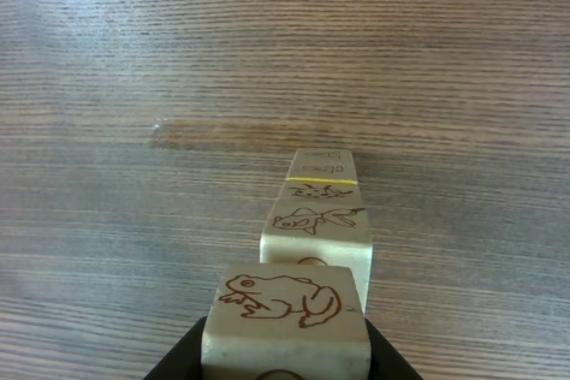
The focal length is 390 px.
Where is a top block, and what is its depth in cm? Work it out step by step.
Location: (321, 165)
Endpoints: (291, 166), (354, 166)
Span in pixels = 354 - 291 = 63 px
Real span ~ 2.9 cm
Distance = focal length * real span / span in pixels = 390 * 2.9 / 63 = 18.0 cm
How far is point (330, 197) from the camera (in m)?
0.139
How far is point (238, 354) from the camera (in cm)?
7.3
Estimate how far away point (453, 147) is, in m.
0.208
